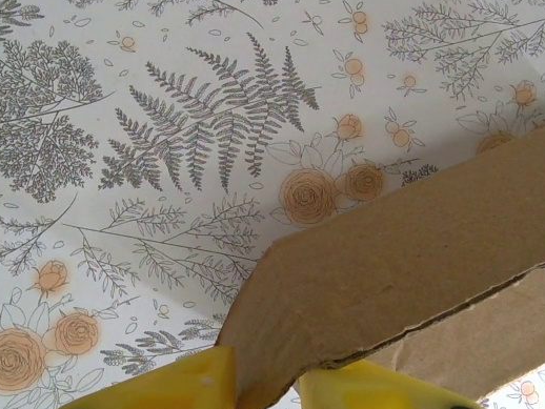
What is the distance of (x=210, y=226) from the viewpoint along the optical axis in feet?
0.889

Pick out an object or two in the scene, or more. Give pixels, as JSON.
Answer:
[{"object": "box", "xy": [425, 258]}]

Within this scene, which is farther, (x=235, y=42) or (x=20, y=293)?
(x=235, y=42)

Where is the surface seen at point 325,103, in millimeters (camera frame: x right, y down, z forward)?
(37, -71, 290)

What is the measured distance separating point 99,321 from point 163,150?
11.8cm

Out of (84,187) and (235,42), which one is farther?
(235,42)

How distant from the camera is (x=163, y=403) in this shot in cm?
6.5

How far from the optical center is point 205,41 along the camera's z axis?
0.282 metres

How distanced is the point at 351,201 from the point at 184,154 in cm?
11.9

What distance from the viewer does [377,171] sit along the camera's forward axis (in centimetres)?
29.1

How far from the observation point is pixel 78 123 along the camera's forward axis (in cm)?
26.5

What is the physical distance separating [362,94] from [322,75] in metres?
0.031

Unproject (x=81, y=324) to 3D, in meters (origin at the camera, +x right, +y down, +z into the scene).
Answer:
(-0.122, 0.076, 0.254)

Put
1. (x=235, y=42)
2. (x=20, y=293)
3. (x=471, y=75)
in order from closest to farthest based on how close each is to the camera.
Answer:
(x=20, y=293) → (x=235, y=42) → (x=471, y=75)

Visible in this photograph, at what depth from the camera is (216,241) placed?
0.888ft

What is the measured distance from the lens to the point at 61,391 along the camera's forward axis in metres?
0.249

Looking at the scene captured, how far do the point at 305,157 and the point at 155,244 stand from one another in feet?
0.384

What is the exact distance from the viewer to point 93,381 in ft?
0.827
